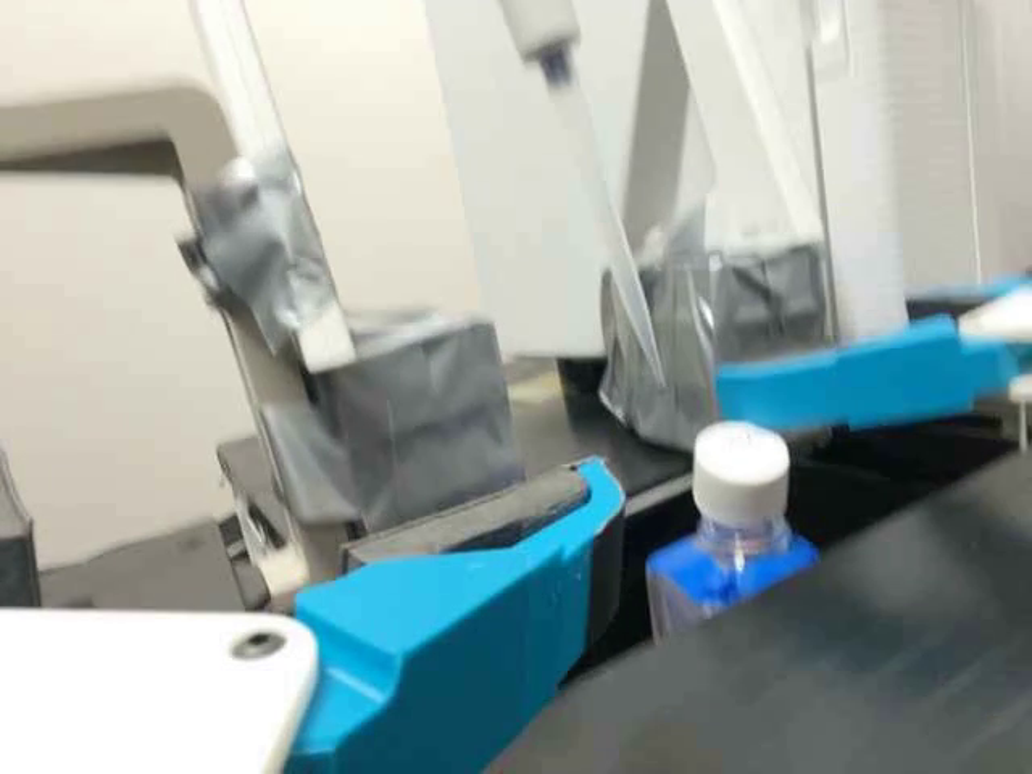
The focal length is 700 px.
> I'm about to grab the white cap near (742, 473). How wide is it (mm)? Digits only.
38
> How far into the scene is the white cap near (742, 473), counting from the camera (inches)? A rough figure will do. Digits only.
11
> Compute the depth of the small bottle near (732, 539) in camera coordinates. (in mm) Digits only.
306
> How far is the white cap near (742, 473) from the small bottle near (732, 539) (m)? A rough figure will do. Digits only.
0.04
